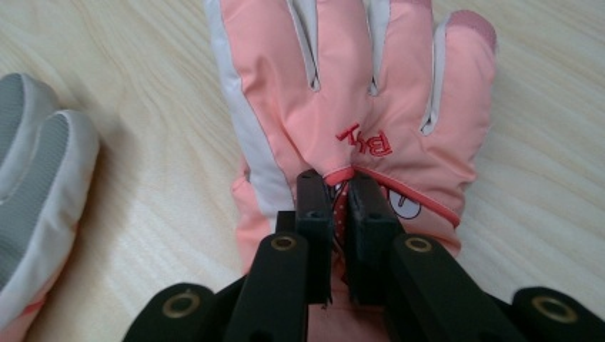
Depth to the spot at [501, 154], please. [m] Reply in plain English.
The camera is 0.143 m from the spot at [501, 154].
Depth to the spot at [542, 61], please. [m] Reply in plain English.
The camera is 0.153 m from the spot at [542, 61].
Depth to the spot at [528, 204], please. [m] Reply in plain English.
The camera is 0.135 m from the spot at [528, 204].
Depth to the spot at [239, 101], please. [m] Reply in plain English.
The camera is 0.105 m from the spot at [239, 101].
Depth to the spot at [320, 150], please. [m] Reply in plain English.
The camera is 0.099 m from the spot at [320, 150].
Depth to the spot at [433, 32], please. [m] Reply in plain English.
The camera is 0.112 m from the spot at [433, 32].
